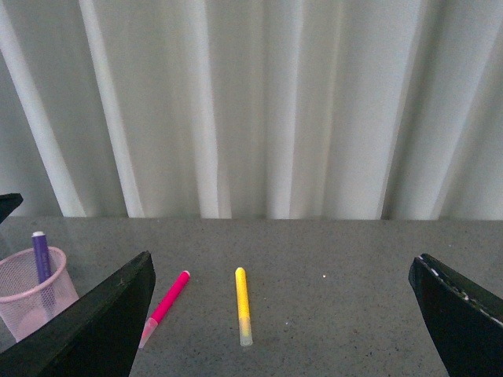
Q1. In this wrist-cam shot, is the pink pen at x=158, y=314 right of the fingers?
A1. no

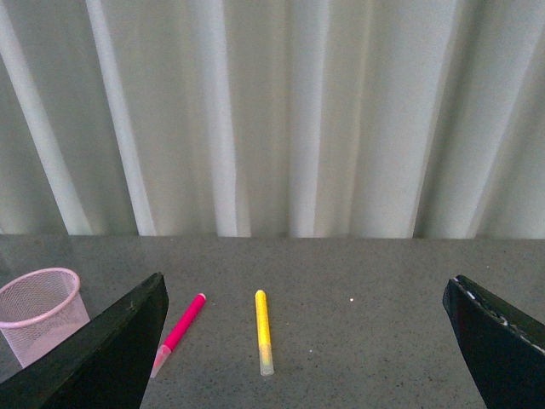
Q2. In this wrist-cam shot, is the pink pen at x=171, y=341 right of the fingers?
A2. no

